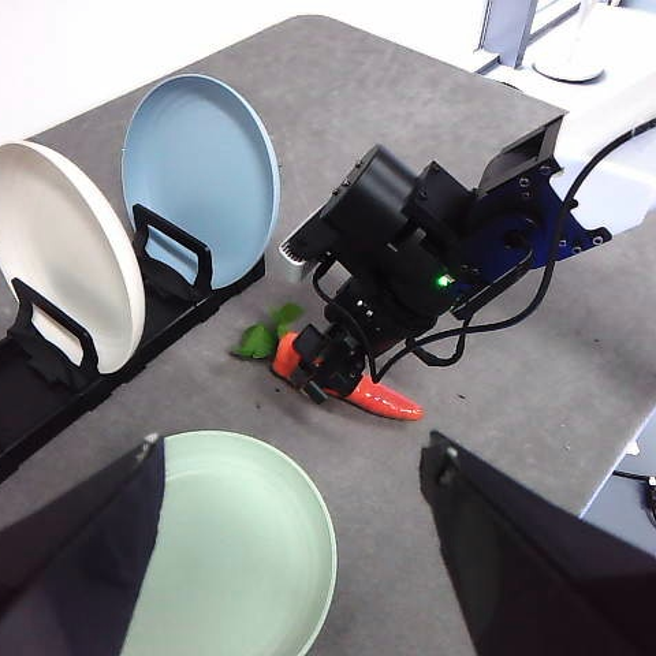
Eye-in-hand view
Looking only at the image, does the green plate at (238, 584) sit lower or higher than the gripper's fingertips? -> Lower.
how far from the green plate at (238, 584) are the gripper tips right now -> ~13.7 inches.
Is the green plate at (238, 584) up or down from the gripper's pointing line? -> Down.
